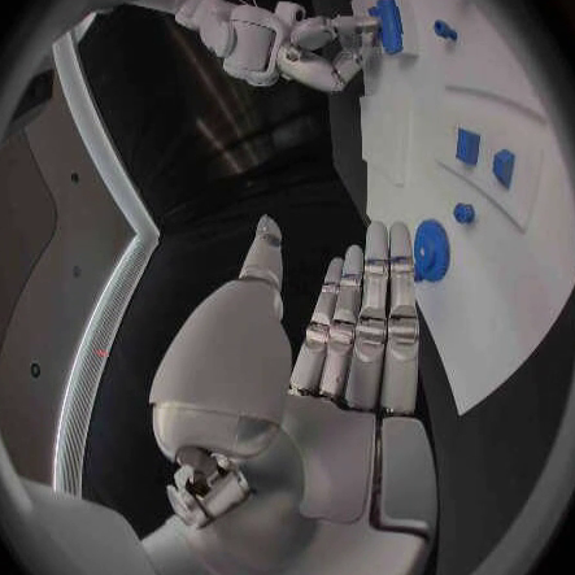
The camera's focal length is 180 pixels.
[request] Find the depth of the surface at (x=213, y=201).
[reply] 1.346 m.
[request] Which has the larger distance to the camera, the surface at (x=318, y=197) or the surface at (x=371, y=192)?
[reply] The surface at (x=318, y=197).
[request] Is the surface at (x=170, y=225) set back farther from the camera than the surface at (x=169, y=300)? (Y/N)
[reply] Y.
